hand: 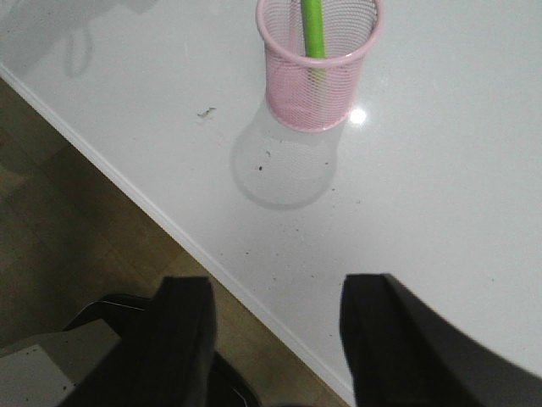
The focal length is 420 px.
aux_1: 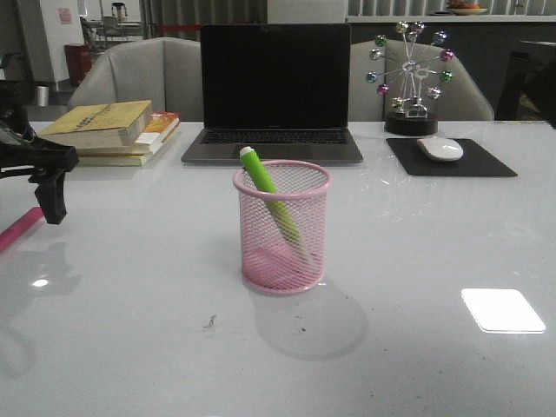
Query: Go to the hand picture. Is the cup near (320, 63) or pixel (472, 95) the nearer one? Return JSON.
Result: {"estimate": "cup near (320, 63)"}
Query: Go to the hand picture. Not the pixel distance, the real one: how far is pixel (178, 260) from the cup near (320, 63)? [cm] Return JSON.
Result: {"estimate_cm": 98.5}
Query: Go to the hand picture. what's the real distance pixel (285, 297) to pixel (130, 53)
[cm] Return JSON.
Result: {"estimate_cm": 27.5}
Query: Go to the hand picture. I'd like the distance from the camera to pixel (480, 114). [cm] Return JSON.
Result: {"estimate_cm": 37.6}
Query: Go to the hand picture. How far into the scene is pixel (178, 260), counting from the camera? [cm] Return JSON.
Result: {"estimate_cm": 117.9}
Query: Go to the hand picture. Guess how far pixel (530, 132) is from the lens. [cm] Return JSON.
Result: {"estimate_cm": 36.9}
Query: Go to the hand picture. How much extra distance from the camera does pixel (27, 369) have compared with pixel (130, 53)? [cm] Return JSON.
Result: {"estimate_cm": 25.2}
